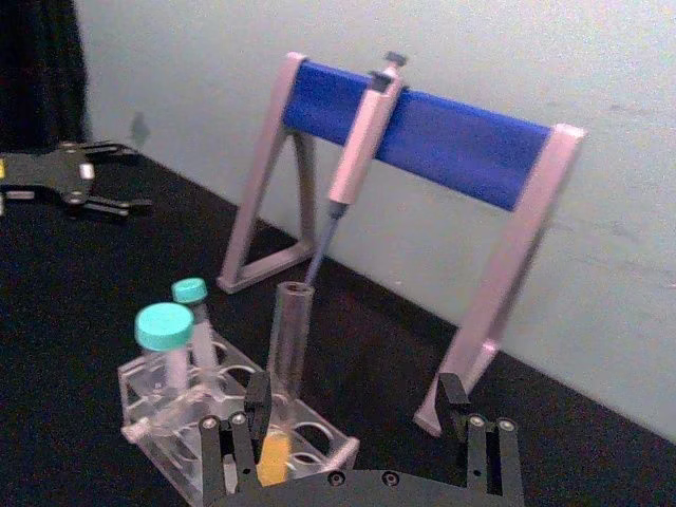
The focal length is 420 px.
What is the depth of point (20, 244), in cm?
52.9
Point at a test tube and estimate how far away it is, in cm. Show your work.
Position in the image: (163, 322)
Opposite edges: (164, 303), (164, 396)
Size in pixels = 396 - 303 = 93 px
Actual size ≈ 6.4 cm
Distance from the camera = focal length * actual size / size in pixels = 420 * 6.4 / 93 = 28.9 cm
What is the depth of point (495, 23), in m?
0.408
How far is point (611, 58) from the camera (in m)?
0.362
